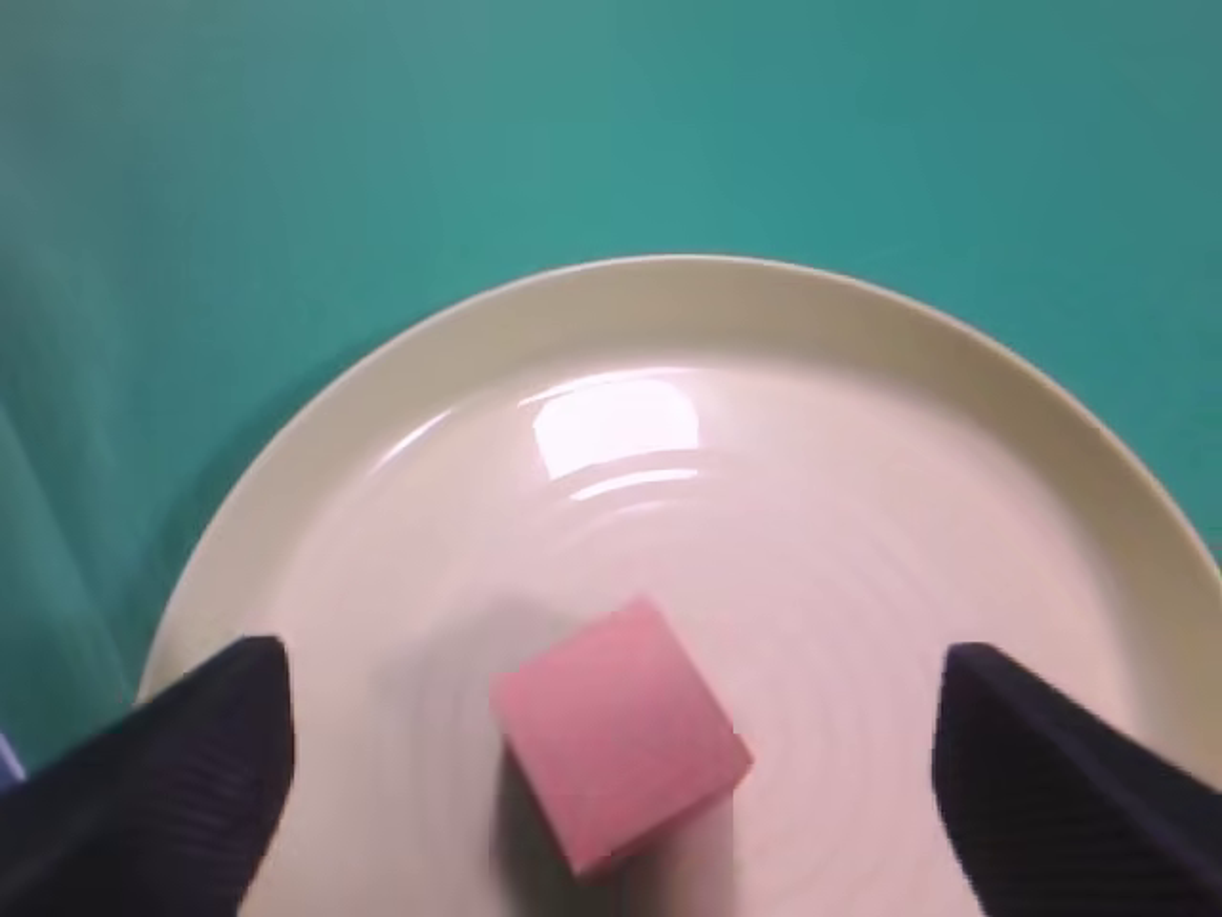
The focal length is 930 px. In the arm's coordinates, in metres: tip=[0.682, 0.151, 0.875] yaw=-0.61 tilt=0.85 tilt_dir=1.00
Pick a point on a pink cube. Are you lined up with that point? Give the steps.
Pink cube: at (617, 732)
Where the gripper would land if lowered vertically: (610, 659)
Gap right in the picture ≈ 0.002 m
Gap up in the picture ≈ -0.011 m
Picture right, in the arm's axes = (cos(yaw), sin(yaw)) = (cos(-0.61), sin(-0.61)) = (0.820, -0.573)
Picture up, in the arm's axes = (-sin(yaw), cos(yaw)) = (0.573, 0.820)
Move = gap right * picture right + gap up * picture up = 0.002 * (0.820, -0.573) + (-0.011) * (0.573, 0.820) = (-0.005, -0.010) m
New position = tip + move = (0.682, 0.151) + (-0.005, -0.010) = (0.677, 0.141) m
Distance to move = sqrt((-0.005)^2 + (-0.010)^2) = 0.011 m
Lined up (within 0.02 m)? 0.011 < 0.02, so yes
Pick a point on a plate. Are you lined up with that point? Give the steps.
Plate: at (862, 383)
Where the gripper would land if lowered vertically: (610, 659)
Gap right in the picture ≈ 0.055 m
Gap up in the picture ≈ 0.066 m
Picture right, in the arm's axes = (cos(yaw), sin(yaw)) = (cos(-0.61), sin(-0.61)) = (0.820, -0.573)
Picture up, in the arm's axes = (-sin(yaw), cos(yaw)) = (0.573, 0.820)
Move = gap right * picture right + gap up * picture up = 0.055 * (0.820, -0.573) + 0.066 * (0.573, 0.820) = (0.083, 0.023) m
New position = tip + move = (0.682, 0.151) + (0.083, 0.023) = (0.765, 0.174) m
Distance to move = sqrt(0.083^2 + 0.023^2) = 0.086 m
Lined up (within 0.02 m)? 0.086 >= 0.02, so no
